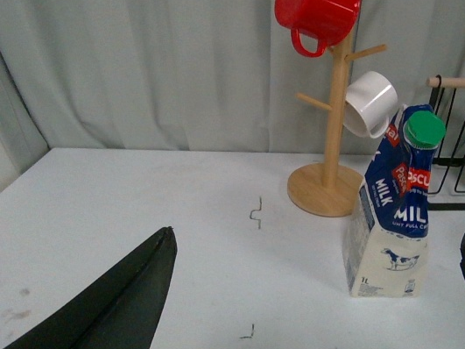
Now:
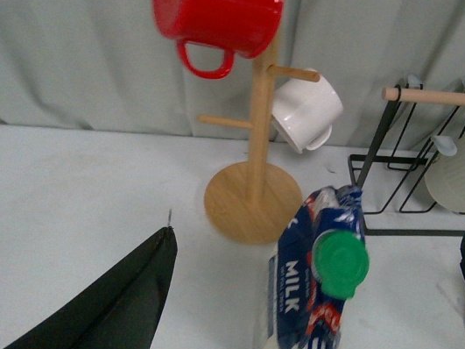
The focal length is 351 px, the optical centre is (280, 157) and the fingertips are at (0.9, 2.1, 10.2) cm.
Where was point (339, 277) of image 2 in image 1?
[430, 131]
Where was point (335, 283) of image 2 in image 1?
[427, 135]
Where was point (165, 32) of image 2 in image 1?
[284, 23]
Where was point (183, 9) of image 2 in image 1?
[301, 5]
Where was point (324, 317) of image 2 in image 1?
[417, 183]
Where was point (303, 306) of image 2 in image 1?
[396, 198]
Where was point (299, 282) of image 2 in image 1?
[389, 188]
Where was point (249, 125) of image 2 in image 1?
[329, 108]
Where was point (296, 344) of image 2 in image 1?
[398, 209]
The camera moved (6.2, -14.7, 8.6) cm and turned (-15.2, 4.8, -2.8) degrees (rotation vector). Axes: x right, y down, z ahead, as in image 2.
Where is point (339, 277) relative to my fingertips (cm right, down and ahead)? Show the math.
Match in image 1: (430, 131)
Lens distortion: small
Corrected for the turn = (430, 131) rotated by (15.2, -4.8, 2.8) degrees = (407, 43)
Shift in y = 43 - 277 = -234 px
Pixels from centre = 43 - 157 = -114 px
Depth = (focal length · move down - pixels from centre · move ahead) / shift = (351 · (-14.7) - (-114) · 8.6) / (-234) = (-5159.7 - (-980.4)) / (-234) = -4179.3 / (-234) = 17.9 cm
Right of the camera = (x - centre x) · depth / focal length = (339 - 280) · 17.9 / 351 = 3.0 cm
Down from the camera = (y - centre y) · depth / focal length = (277 - 157) · 17.9 / 351 = 6.1 cm
From the fingertips = (right, down, depth) - fingertips = (3.0, 6.1, 17.9) - (0.9, 2.1, 10.2) = (2.1, 4.0, 7.7) cm
Between the fingers? no
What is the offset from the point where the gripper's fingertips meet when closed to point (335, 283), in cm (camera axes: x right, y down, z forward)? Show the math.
Match in image 1: (427, 135)
Lens distortion: small
Corrected for the turn = (427, 135) rotated by (15.2, -4.8, 2.8) degrees = (403, 47)
Shift in y = 47 - 283 = -236 px
Pixels from centre = 47 - 157 = -110 px
Depth = (focal length · move down - pixels from centre · move ahead) / shift = (351 · (-14.7) - (-110) · 8.6) / (-236) = (-5159.7 - (-946)) / (-236) = -4213.7 / (-236) = 17.9 cm
Right of the camera = (x - centre x) · depth / focal length = (335 - 280) · 17.9 / 351 = 2.8 cm
Down from the camera = (y - centre y) · depth / focal length = (283 - 157) · 17.9 / 351 = 6.4 cm
From the fingertips = (right, down, depth) - fingertips = (2.8, 6.4, 17.9) - (0.9, 2.1, 10.2) = (1.9, 4.3, 7.7) cm
Between the fingers? no
